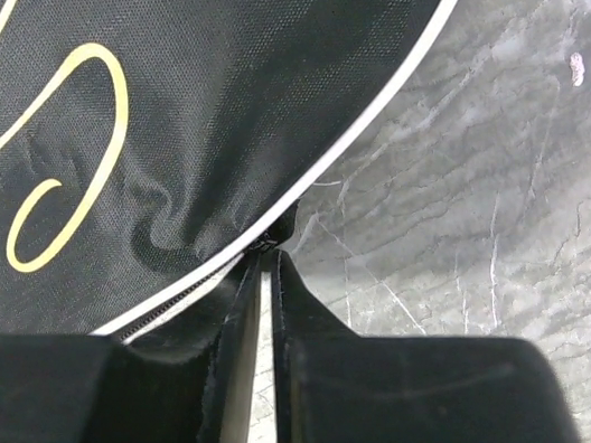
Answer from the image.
How far is the bag located at (x=140, y=107) from me, looking through this camera? (in cm) No need to be exact. Answer in a sentence. Measured from the camera, the bag located at (x=140, y=107) is 13 centimetres away.
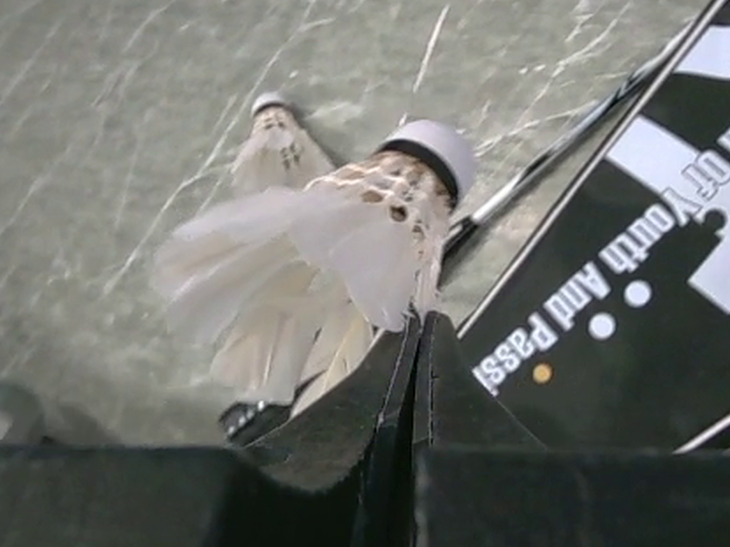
How far is the shuttlecock located at (x=313, y=247) from me, looking through this camera? (in cm) No need to be exact. Answer in a sentence. Measured from the camera, the shuttlecock located at (x=313, y=247) is 14 centimetres away.
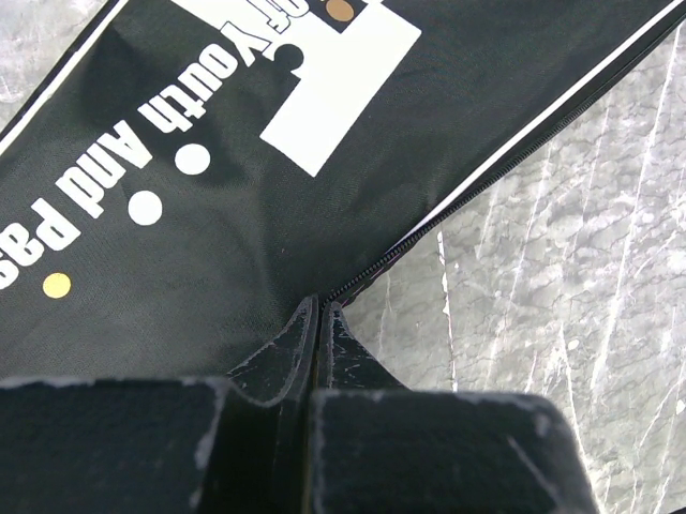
How far is the bag located at (x=214, y=213) from me, looking through this camera? (in cm) No need to be exact. Answer in a sentence. Measured from the camera, the bag located at (x=214, y=213) is 17 centimetres away.
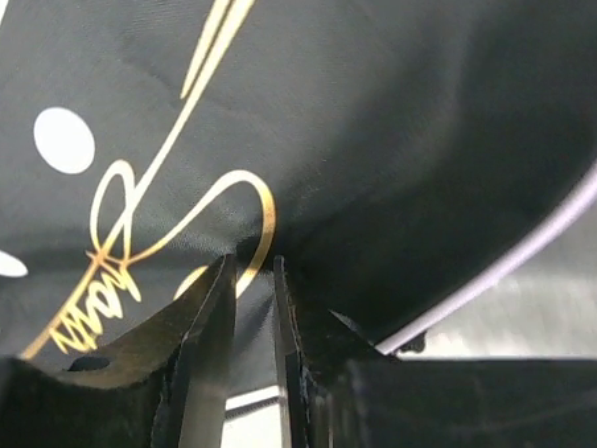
How far is the surface at (x=8, y=209) from me, looking through this camera? (in cm) No need to be exact. Answer in a sentence. Measured from the camera, the surface at (x=8, y=209) is 18 centimetres away.
